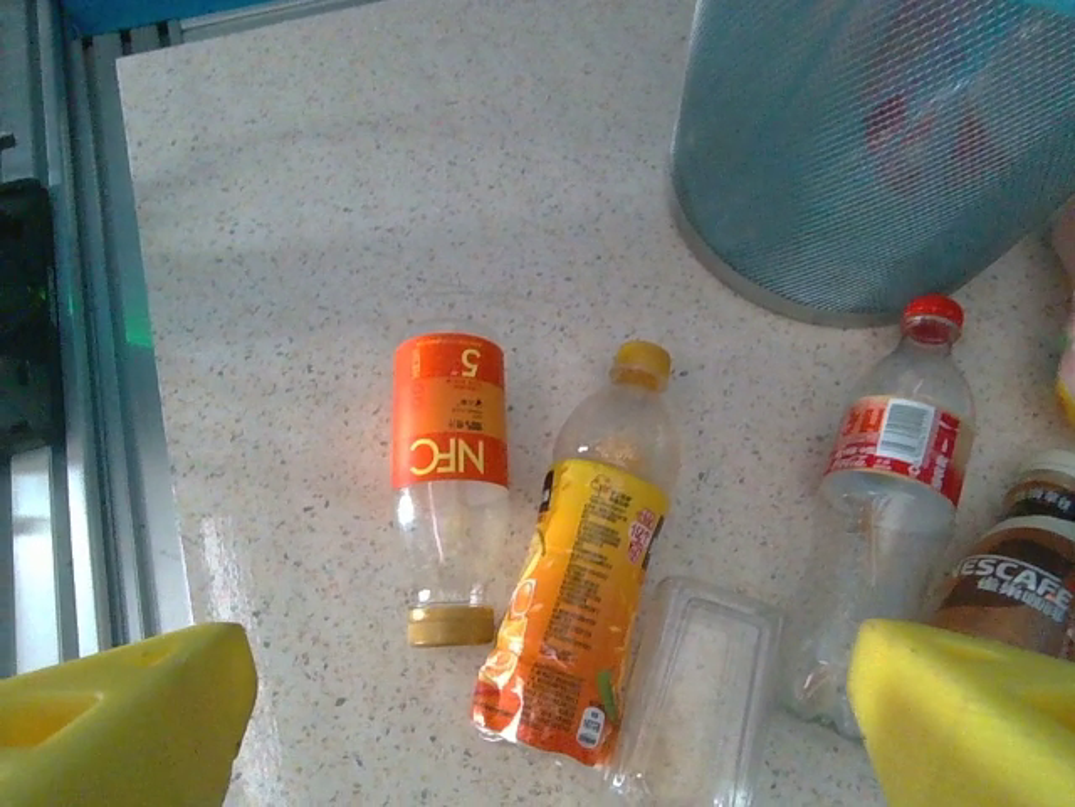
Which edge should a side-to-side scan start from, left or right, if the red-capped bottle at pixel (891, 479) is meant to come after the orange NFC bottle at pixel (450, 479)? Left
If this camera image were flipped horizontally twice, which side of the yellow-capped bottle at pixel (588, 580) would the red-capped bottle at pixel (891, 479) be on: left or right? Right
